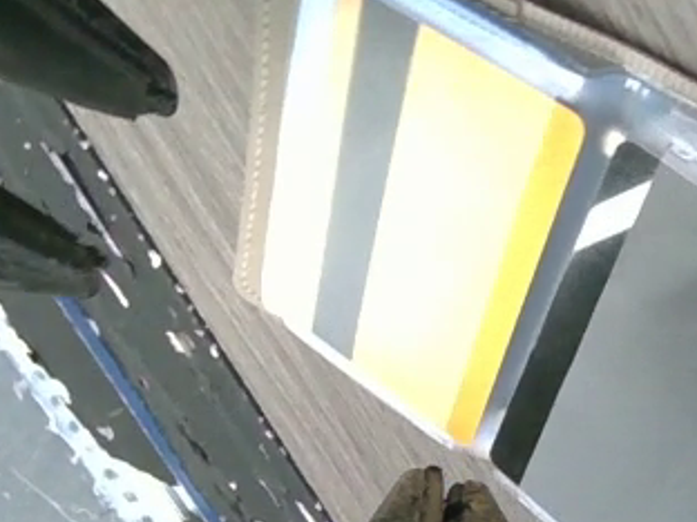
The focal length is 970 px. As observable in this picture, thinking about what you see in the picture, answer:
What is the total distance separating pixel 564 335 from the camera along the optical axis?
17.5cm

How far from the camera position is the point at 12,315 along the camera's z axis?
358 millimetres

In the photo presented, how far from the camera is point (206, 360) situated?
0.292 m

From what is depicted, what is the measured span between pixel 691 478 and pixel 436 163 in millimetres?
74

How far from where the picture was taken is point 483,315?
0.616ft

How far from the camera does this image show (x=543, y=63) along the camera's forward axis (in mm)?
157

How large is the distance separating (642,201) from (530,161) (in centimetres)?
2.1

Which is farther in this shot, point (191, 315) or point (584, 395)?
point (191, 315)

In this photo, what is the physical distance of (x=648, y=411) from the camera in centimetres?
16.8

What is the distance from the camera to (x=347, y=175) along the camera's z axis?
198mm

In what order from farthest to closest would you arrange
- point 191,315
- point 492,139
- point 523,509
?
point 191,315 → point 523,509 → point 492,139

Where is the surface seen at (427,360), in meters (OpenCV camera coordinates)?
(0.017, 0.021, 0.205)

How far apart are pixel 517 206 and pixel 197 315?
0.137 m

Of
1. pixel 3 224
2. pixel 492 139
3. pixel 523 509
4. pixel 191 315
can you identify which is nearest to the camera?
pixel 3 224

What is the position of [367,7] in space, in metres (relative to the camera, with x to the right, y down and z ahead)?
(0.004, -0.044, 0.177)

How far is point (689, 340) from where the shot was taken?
15.6 centimetres

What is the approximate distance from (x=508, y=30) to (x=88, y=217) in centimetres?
17.4

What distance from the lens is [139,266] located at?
294 millimetres

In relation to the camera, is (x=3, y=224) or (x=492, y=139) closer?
(x=3, y=224)

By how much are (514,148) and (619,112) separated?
21mm

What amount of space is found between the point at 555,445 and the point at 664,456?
0.083 feet

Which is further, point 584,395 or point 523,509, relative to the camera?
point 523,509

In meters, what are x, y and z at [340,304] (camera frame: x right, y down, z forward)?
(-0.001, 0.010, 0.218)
